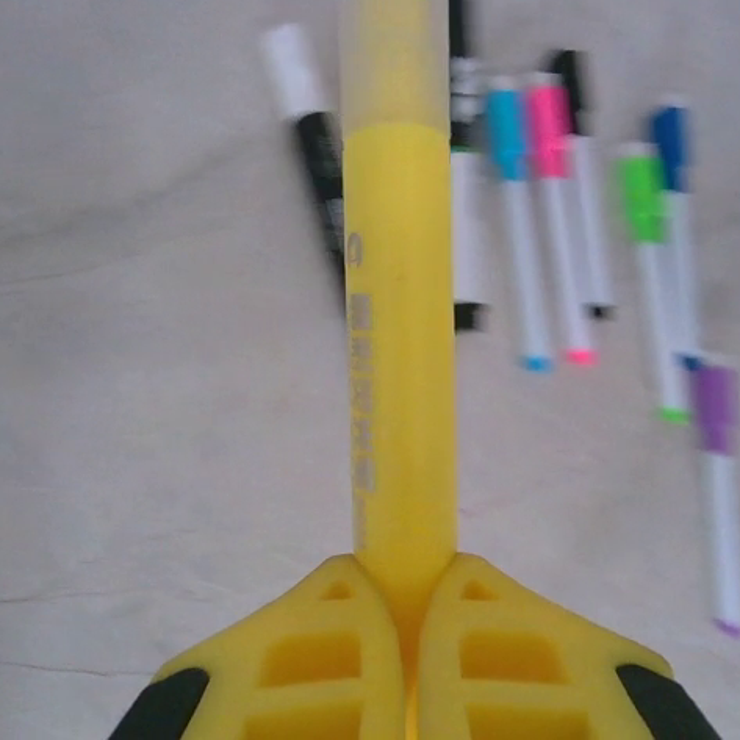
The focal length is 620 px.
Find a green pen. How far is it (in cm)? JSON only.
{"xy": [640, 169], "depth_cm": 24.5}
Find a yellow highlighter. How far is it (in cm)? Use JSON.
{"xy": [404, 639], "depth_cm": 6.8}
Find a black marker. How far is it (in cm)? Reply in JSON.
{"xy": [285, 44], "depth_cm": 22.1}
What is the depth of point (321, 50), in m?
0.22
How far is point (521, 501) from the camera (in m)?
0.23
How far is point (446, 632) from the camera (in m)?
0.07
